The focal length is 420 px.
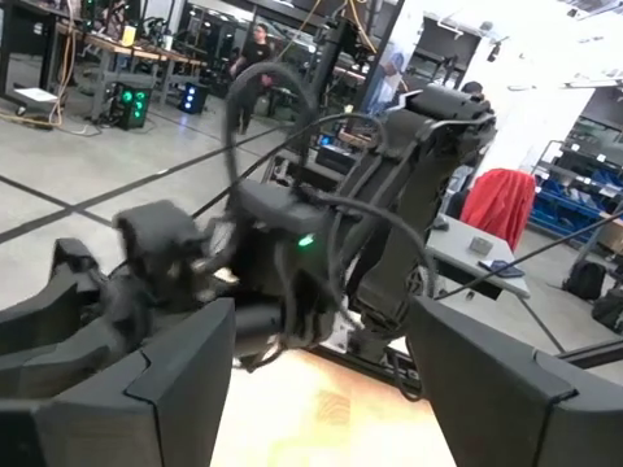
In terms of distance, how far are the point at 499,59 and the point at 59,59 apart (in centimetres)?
450.3

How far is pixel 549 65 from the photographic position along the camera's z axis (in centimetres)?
461.0

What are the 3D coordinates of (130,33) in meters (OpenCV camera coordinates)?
(-1.807, -2.000, 4.062)

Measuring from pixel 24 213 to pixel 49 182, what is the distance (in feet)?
1.58

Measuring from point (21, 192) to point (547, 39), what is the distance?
502.0 cm

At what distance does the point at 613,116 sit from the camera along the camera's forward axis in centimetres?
471.1

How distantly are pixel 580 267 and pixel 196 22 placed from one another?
16.713 ft

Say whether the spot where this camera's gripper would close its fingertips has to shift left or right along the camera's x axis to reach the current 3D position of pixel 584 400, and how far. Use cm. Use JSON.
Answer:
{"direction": "right", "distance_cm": 3.5}

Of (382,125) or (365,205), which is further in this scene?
(382,125)

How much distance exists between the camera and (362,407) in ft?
1.79

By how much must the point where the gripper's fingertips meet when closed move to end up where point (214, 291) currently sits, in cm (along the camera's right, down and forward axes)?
(-6.5, 1.7, 15.7)

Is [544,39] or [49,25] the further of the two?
[544,39]

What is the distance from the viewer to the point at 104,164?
3216 millimetres

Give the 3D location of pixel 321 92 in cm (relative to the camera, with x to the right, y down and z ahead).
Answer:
(2.5, -40.3, 121.3)

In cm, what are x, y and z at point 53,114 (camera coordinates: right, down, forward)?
(-223.6, -103.1, 347.9)

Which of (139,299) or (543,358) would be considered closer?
(543,358)

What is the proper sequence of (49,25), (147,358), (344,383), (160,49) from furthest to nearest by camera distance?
(160,49)
(49,25)
(344,383)
(147,358)

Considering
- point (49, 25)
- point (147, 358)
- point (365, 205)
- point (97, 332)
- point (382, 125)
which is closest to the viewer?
point (147, 358)

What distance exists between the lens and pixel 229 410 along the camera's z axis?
1.498 ft

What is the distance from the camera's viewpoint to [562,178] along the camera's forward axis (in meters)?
5.00

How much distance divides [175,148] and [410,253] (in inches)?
164.16

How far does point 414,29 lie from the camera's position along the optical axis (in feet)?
4.04

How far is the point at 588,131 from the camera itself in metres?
4.83

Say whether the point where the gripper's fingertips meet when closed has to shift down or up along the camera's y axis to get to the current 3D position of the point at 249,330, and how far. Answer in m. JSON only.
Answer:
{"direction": "down", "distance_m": 0.045}

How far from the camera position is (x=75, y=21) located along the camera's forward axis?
3575 mm

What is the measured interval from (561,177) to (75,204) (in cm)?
500.4

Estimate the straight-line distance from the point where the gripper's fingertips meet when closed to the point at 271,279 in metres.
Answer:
0.17
